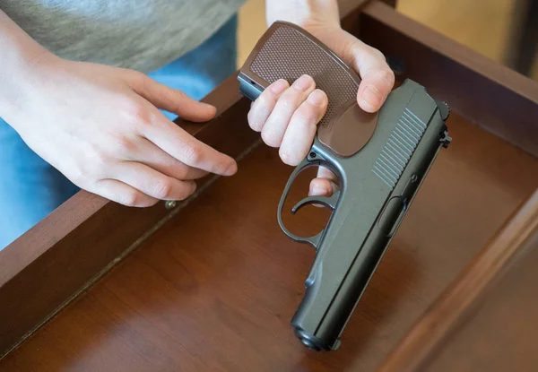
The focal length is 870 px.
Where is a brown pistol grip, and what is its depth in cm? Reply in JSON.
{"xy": [326, 75], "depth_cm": 49.1}
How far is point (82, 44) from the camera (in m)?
0.573
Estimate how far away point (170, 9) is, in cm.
59.0
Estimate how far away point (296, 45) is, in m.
0.493
